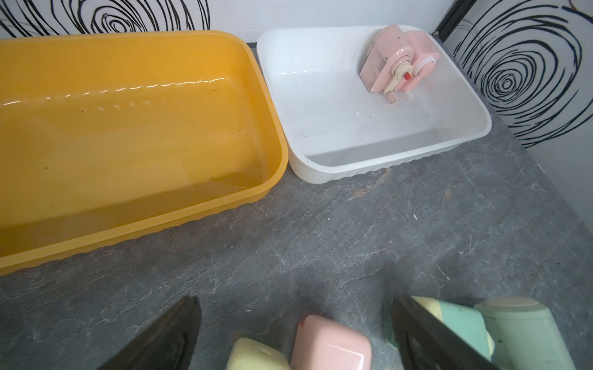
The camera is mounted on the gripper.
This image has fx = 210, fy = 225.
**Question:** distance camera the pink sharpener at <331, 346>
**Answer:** Depth: 18cm.

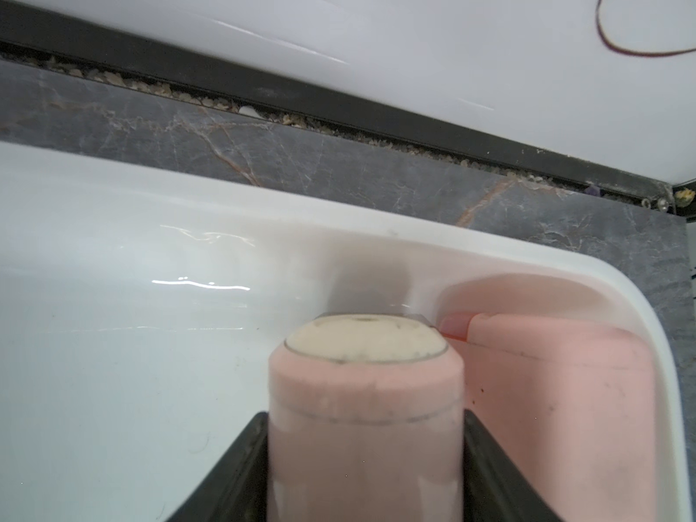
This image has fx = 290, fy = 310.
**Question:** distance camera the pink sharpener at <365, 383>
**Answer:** Depth: 7cm.

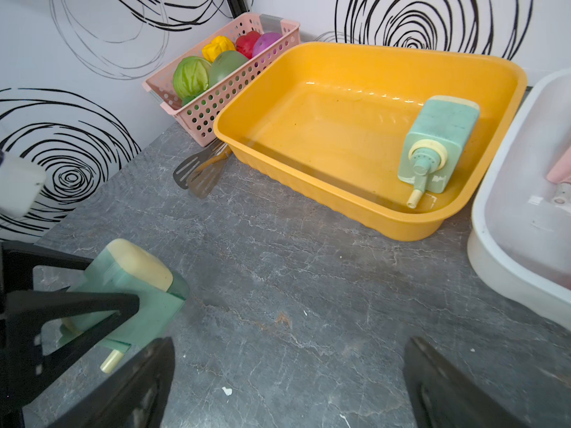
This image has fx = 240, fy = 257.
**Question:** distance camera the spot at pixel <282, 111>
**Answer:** Depth: 45cm.

